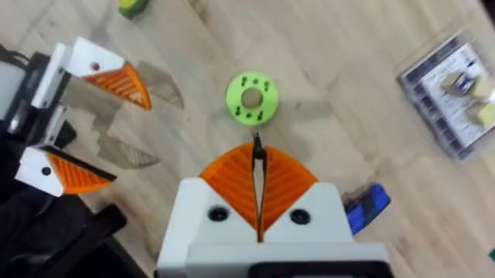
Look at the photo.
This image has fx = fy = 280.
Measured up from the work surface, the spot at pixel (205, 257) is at 43 cm.
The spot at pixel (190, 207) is 41 cm above the work surface.
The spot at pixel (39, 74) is 20 cm above the work surface.
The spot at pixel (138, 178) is 0 cm above the work surface.
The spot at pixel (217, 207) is 41 cm above the work surface.
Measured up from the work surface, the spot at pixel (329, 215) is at 41 cm.
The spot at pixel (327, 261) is 43 cm above the work surface.
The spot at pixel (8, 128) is 21 cm above the work surface.
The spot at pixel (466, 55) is 4 cm above the work surface.
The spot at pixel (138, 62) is 0 cm above the work surface.
